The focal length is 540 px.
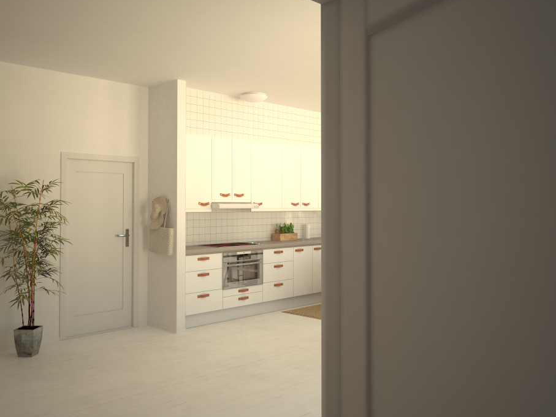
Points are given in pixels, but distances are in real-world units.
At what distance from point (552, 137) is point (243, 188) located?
21.6ft

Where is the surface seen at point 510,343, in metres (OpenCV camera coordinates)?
(0.36, 0.21, 0.85)

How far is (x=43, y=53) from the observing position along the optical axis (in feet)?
16.8

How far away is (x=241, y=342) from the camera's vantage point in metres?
5.81

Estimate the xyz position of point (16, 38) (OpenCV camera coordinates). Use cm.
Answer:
(-226, -147, 465)

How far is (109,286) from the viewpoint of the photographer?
20.7 ft

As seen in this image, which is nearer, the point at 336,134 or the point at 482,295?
the point at 482,295

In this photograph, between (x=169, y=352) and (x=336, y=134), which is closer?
(x=336, y=134)

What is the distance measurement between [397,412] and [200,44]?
168 inches

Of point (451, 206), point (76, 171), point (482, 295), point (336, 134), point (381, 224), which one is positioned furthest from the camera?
point (76, 171)

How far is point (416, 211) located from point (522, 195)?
252mm

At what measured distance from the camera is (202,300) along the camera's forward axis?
6535 millimetres

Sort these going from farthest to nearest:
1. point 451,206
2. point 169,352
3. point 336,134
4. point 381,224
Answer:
point 169,352 > point 336,134 > point 381,224 > point 451,206

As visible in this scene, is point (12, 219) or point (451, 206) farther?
point (12, 219)

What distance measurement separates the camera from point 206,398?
13.6 feet

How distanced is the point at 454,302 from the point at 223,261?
5.88 meters

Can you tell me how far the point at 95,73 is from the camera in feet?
19.4

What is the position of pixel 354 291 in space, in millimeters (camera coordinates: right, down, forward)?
(173, 189, 1246)

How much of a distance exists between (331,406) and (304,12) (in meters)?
3.32

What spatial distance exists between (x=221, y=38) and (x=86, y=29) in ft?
3.66

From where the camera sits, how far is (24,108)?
557 centimetres

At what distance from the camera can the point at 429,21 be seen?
101 centimetres

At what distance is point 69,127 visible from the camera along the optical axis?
5.92 meters
